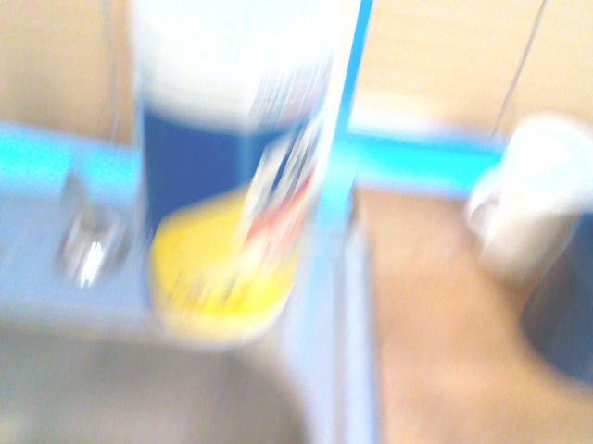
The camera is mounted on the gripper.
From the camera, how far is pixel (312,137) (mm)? approx. 299 mm
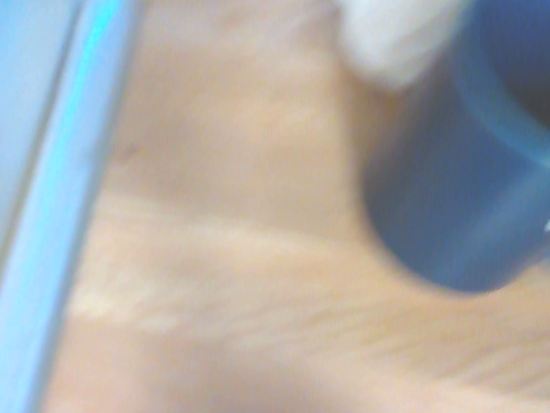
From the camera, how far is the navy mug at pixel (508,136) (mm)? approx. 262 mm
